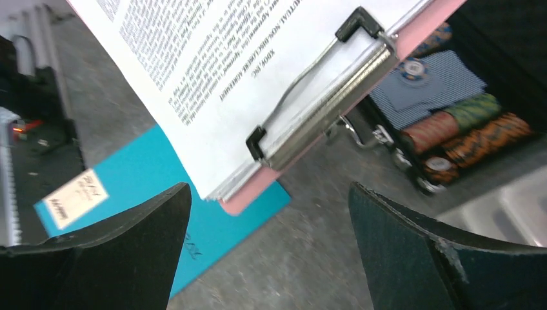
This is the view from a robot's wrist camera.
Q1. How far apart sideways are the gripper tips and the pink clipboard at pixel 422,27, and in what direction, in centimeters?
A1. Right by 6.6 cm.

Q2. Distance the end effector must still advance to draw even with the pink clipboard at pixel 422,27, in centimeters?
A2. 3.5 cm.

